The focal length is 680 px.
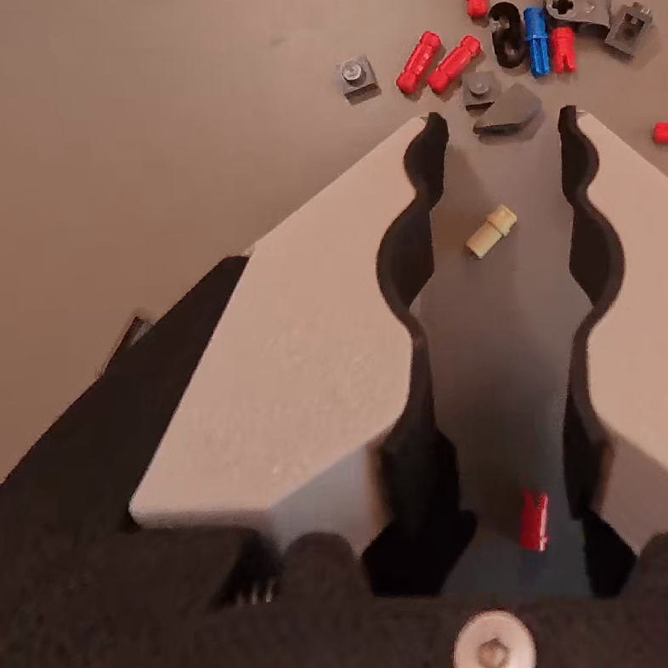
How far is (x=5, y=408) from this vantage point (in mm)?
178

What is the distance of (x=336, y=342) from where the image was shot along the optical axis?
84 mm

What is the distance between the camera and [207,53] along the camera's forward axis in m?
0.17

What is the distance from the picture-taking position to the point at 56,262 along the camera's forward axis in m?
0.18

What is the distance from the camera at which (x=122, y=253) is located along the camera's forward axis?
6.81 inches

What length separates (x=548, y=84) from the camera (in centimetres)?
14.5

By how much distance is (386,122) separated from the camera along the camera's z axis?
0.16m
